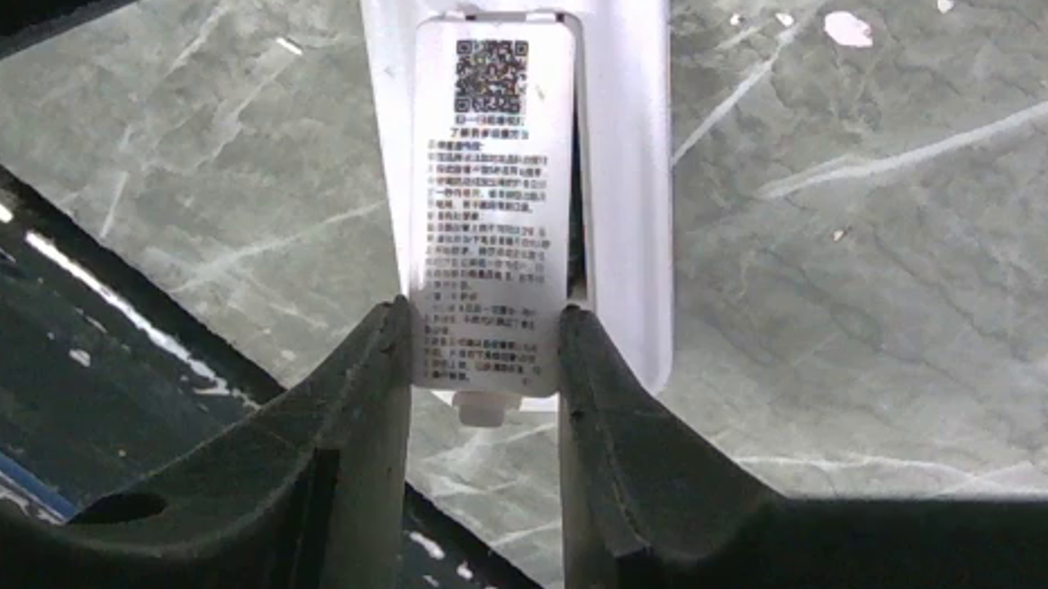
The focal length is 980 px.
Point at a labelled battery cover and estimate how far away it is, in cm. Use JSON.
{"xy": [489, 205], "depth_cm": 14.3}
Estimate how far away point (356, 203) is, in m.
0.190
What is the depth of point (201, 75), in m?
0.183
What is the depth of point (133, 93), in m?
0.187
